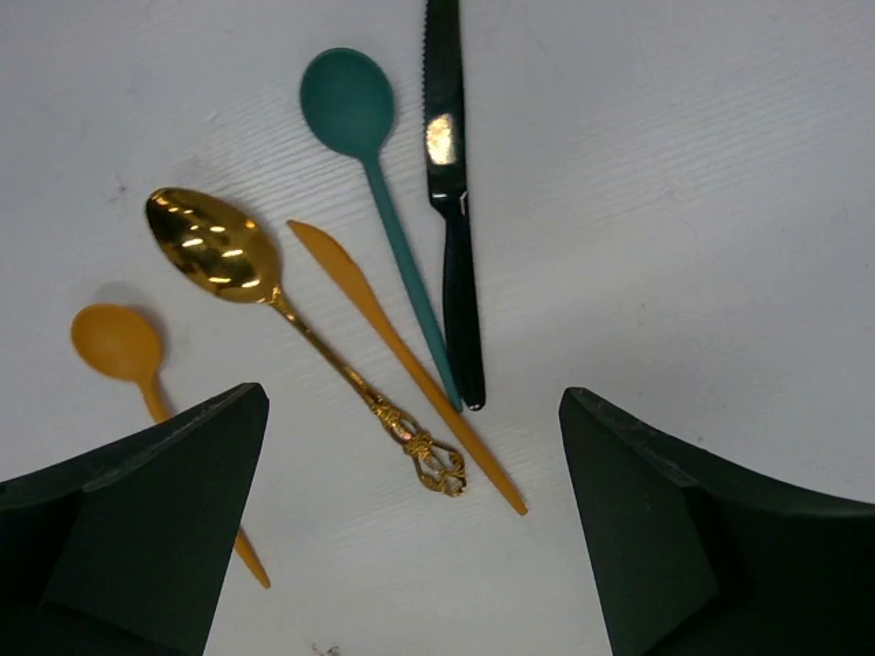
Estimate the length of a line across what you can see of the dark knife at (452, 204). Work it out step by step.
Physical size ≈ 1.7 cm
Endpoints: (433, 206), (468, 203)
Size in pixels = √((468 - 433)² + (206 - 203)²) = 35 px
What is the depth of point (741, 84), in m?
0.235
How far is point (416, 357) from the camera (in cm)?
26.6
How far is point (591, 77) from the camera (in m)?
0.238
